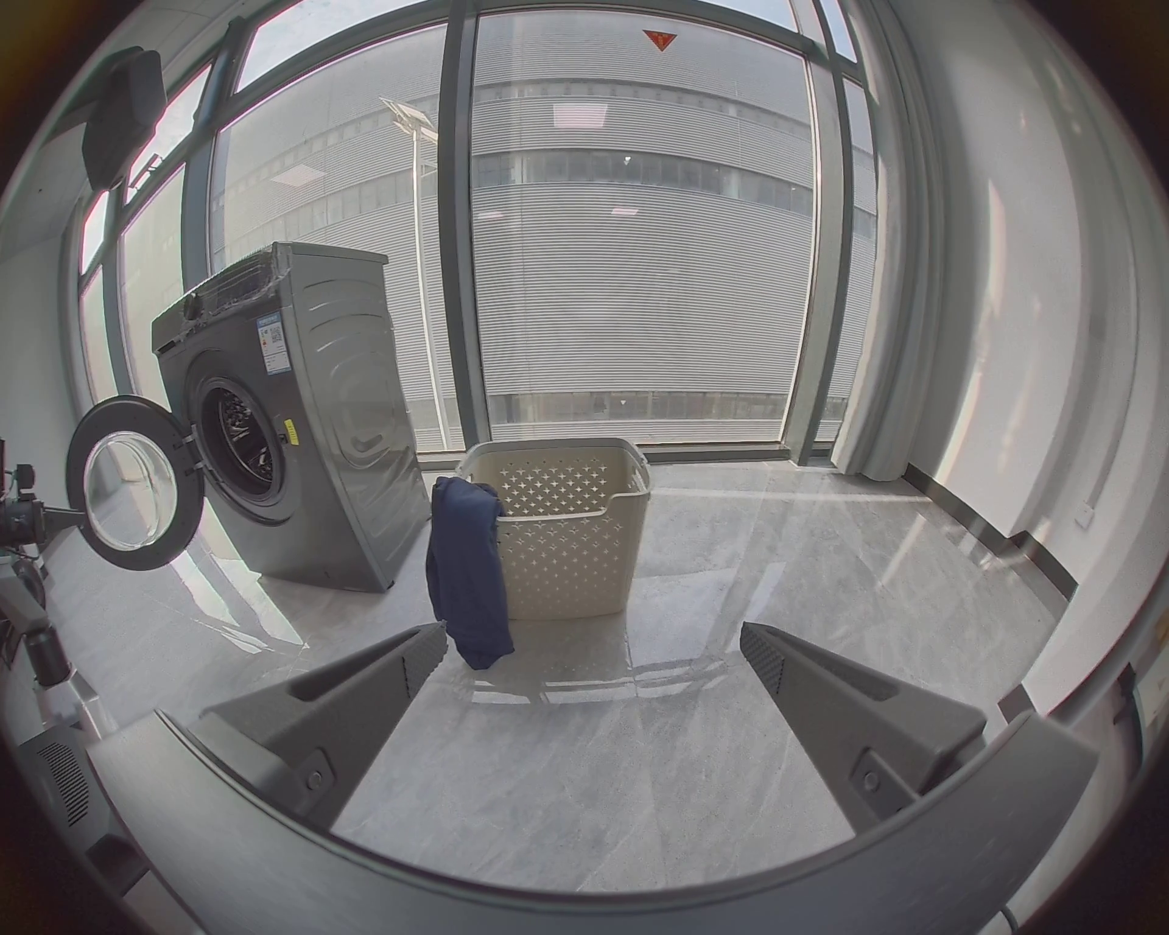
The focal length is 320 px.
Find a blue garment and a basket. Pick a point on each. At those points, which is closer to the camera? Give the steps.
Blue garment: pixel (464, 573), depth ~ 51.0 cm
Basket: pixel (574, 498), depth ~ 80.5 cm
Compare the depths: 51.0 < 80.5
Closer: blue garment
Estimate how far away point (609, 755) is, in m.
0.428
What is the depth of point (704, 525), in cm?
100.0
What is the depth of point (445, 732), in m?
0.447
